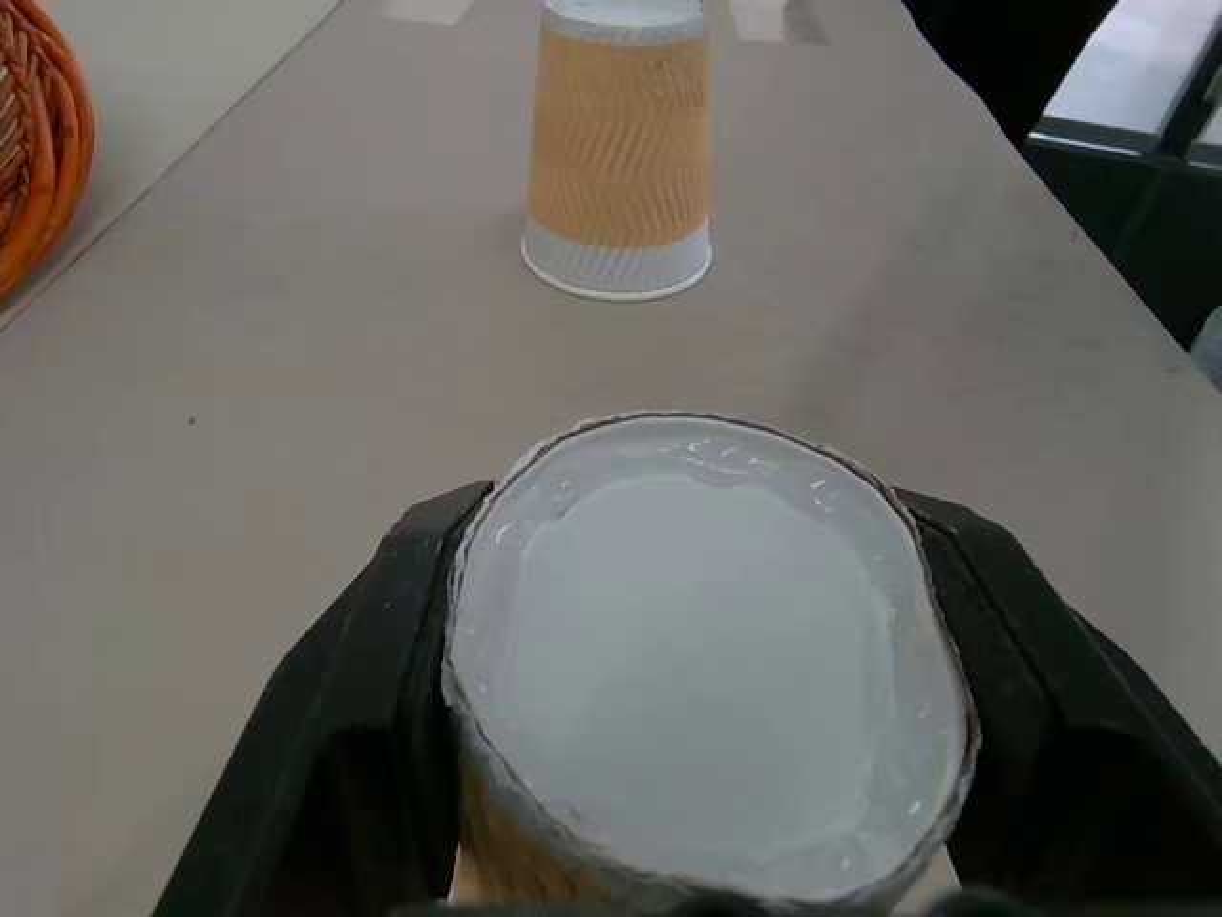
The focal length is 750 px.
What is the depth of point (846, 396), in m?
0.219
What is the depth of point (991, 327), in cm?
24.9
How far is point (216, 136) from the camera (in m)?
0.327
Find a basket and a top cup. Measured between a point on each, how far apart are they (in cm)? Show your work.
Basket: at (44, 100), depth ≈ 24.4 cm
Top cup: at (617, 224), depth ≈ 23.1 cm
Offset in the image plane ≈ 19.5 cm
Depth offset = 24.4 − 23.1 = 1.3 cm
Total distance = √(offset in the image plane² + depth offset²) = √(19.5² + 1.3²) = 19.5 cm
